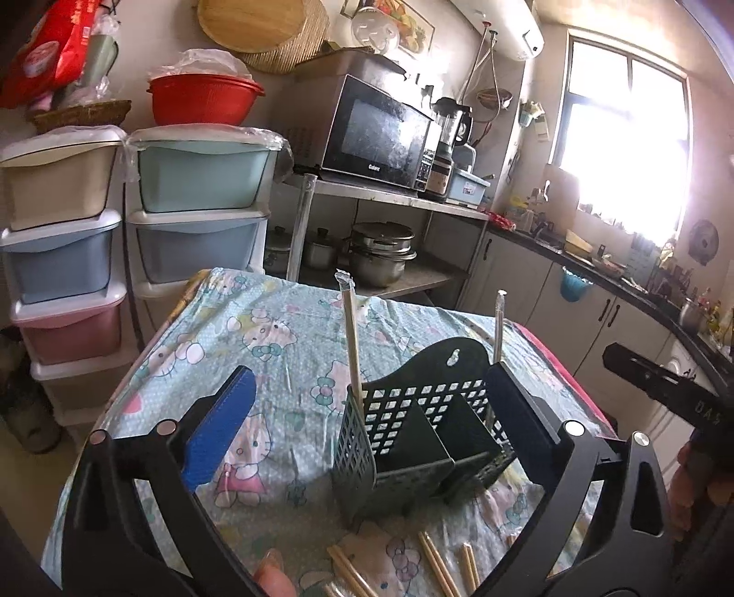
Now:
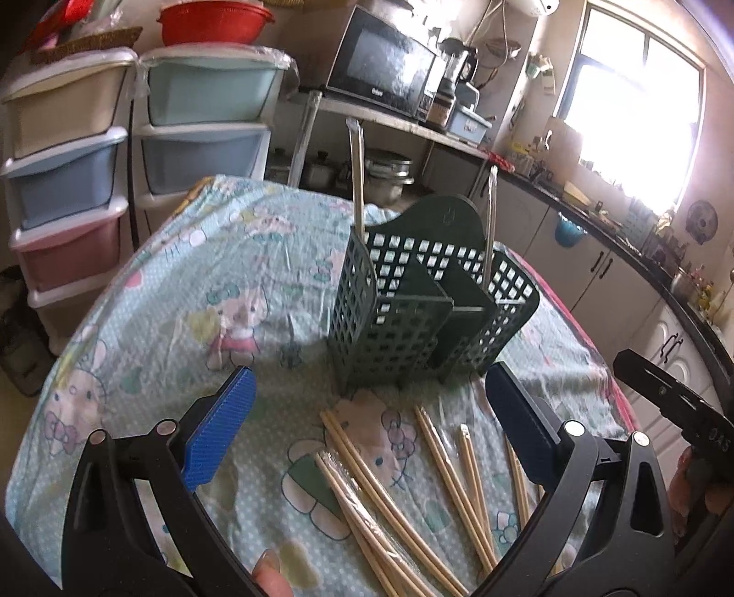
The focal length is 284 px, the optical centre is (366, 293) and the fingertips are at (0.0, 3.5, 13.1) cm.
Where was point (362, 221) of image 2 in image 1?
[359, 379]
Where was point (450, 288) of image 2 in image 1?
[453, 425]
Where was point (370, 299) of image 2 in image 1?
[370, 475]
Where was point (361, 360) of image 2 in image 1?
[365, 504]
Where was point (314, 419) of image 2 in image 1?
[322, 553]
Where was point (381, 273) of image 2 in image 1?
[382, 420]
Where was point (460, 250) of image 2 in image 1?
[464, 384]
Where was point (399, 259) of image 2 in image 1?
[400, 405]
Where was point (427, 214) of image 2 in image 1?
[429, 359]
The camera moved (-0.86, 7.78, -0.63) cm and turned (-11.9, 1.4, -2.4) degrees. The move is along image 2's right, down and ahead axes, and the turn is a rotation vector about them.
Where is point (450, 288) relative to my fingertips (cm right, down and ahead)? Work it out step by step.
In image 1: (453, 425)
Lens distortion: too large to triangulate
Depth ≈ 26.4 cm
Right of the camera ≈ 8.1 cm
Down from the camera ≈ -0.5 cm
Offset = (right, down, depth) - fingertips = (8.1, -0.5, 26.4) - (0.0, 3.5, 13.1) = (8.1, -4.0, 13.3) cm
Would closing now pinch that exact spot? no
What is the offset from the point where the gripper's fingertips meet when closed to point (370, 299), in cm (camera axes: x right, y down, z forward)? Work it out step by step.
In image 1: (370, 475)
Lens distortion: too large to triangulate
Depth ≈ 17.8 cm
Right of the camera = (x - centre x) × depth / focal length = (370 - 366) × 17.8 / 284 = 0.3 cm
Down from the camera = (y - centre y) × depth / focal length = (299 - 293) × 17.8 / 284 = 0.4 cm
Offset = (right, down, depth) - fingertips = (0.3, 0.4, 17.8) - (0.0, 3.5, 13.1) = (0.3, -3.1, 4.7) cm
Would closing now pinch that exact spot? no
